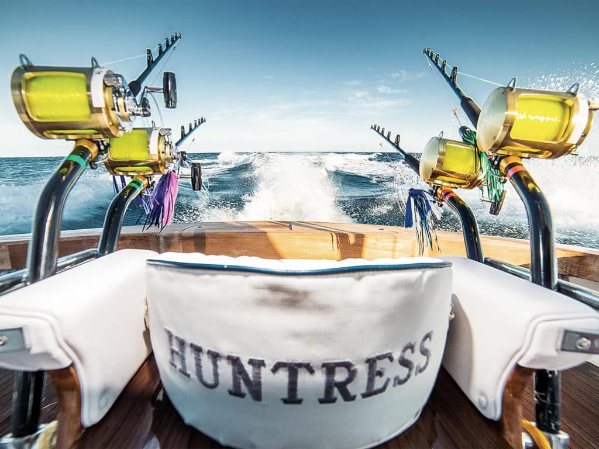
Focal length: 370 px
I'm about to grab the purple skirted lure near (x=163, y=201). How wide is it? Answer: around 2.4 inches
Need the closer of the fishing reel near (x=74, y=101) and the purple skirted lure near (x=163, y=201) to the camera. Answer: the fishing reel
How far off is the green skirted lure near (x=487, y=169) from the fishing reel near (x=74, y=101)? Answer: around 29.3 inches
